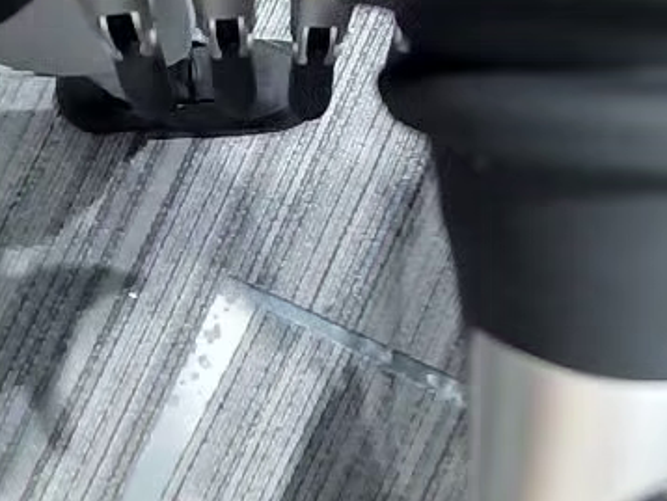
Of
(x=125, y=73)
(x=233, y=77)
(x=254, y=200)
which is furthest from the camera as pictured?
(x=254, y=200)

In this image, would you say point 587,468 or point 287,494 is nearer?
point 587,468

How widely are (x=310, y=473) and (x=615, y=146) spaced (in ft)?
1.49

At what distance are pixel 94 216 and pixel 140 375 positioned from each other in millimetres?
129

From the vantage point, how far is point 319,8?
0.429ft

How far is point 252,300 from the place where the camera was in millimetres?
451

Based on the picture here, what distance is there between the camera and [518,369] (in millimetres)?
73

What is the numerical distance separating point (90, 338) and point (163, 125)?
0.17m

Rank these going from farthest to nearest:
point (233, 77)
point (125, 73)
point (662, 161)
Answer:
1. point (233, 77)
2. point (125, 73)
3. point (662, 161)

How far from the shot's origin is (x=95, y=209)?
42.0 cm

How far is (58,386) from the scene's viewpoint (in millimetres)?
425

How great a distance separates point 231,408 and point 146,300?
109 millimetres

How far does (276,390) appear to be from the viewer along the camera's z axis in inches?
18.03

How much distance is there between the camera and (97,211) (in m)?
0.42

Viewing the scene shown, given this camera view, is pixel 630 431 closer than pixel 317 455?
Yes

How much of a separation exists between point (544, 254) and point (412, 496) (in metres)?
0.47

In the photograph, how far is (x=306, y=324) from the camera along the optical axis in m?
0.46

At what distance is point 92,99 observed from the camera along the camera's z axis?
0.40 m

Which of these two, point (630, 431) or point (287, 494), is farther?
point (287, 494)

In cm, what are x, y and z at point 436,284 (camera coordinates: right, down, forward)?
(8.2, 2.6, 47.9)

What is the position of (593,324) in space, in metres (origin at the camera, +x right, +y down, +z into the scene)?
(0.028, 0.008, 0.066)

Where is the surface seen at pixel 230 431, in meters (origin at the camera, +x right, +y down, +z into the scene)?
(-0.083, 0.141, 0.453)
